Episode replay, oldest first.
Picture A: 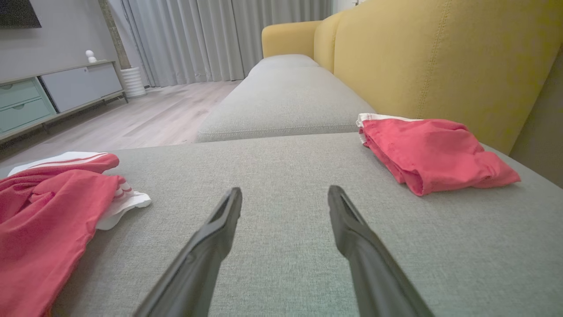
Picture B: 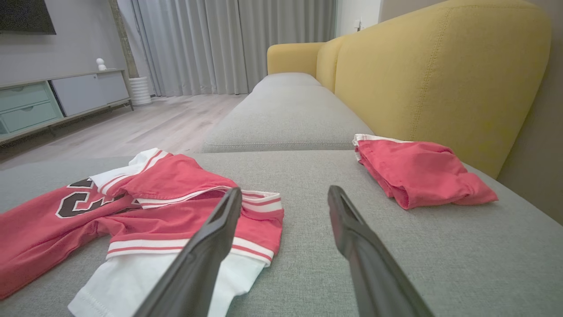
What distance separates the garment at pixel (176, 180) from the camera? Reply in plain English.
279mm.

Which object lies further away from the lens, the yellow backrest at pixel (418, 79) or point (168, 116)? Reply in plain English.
point (168, 116)

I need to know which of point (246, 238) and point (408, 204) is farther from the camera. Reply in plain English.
That's point (408, 204).

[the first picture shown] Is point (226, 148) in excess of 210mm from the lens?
yes

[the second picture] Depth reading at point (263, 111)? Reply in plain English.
About 795mm from the camera.

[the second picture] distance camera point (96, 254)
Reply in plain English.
Approximately 218mm.

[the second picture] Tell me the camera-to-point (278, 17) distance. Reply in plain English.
I'd say 3076mm.

